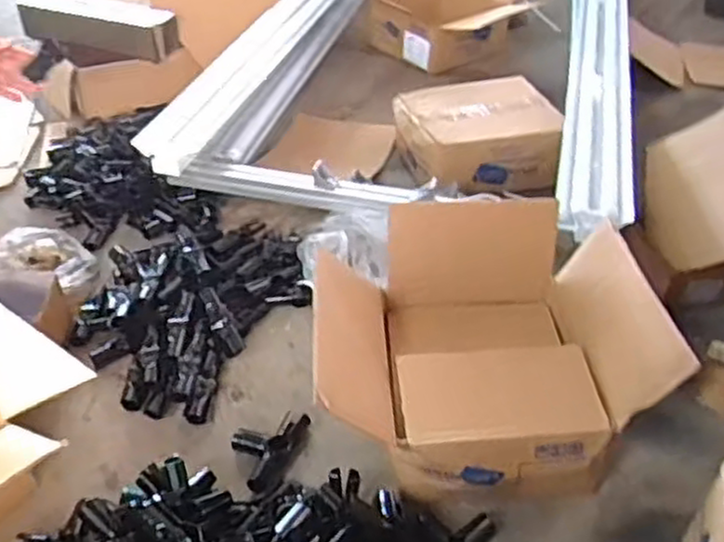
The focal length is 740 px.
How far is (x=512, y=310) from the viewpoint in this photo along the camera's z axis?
3.934ft

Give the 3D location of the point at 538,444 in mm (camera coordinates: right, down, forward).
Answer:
(232, 228, 973)

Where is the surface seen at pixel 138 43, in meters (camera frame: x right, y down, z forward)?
(-0.566, -0.577, 1.900)

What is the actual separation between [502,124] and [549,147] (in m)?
0.160

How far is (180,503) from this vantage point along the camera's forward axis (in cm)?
88.4

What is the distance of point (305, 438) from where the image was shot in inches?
43.06

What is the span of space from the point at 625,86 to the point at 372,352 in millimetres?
1066

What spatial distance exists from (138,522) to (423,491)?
36.4 cm

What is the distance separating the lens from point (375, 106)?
2005 millimetres

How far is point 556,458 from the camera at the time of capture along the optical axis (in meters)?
0.977

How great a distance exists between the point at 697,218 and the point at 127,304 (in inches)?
41.92

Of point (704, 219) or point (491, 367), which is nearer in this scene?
point (491, 367)

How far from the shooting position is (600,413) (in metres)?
0.998

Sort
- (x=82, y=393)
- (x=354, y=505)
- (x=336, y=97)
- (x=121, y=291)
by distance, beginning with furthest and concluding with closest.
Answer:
(x=336, y=97) → (x=121, y=291) → (x=82, y=393) → (x=354, y=505)

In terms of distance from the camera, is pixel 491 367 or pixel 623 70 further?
pixel 623 70

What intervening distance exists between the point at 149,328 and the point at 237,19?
122.2 centimetres

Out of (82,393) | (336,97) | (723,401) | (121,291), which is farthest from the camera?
(336,97)

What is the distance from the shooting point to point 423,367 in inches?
46.07

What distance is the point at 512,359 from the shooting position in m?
1.111

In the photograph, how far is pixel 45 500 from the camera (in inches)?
39.79

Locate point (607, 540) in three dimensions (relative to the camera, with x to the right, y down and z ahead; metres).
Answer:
(0.322, 0.354, 0.966)

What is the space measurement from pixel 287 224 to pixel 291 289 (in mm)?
212

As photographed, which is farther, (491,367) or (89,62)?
(89,62)
